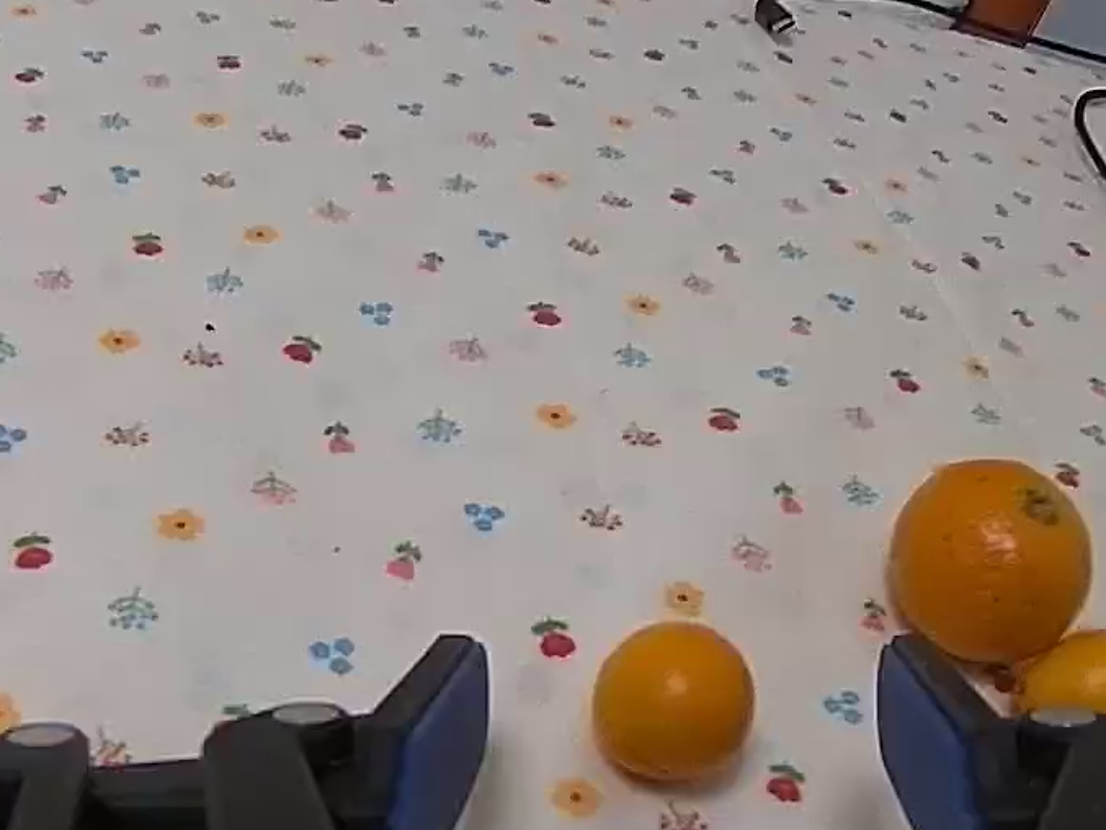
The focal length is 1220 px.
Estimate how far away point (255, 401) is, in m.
0.219
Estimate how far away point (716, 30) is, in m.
0.425
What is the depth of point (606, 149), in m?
0.332
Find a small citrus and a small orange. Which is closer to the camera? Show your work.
Small citrus: at (1105, 672), depth ≈ 20.7 cm
Small orange: at (668, 695), depth ≈ 17.6 cm
Comparison: 17.6 < 20.7
Closer: small orange
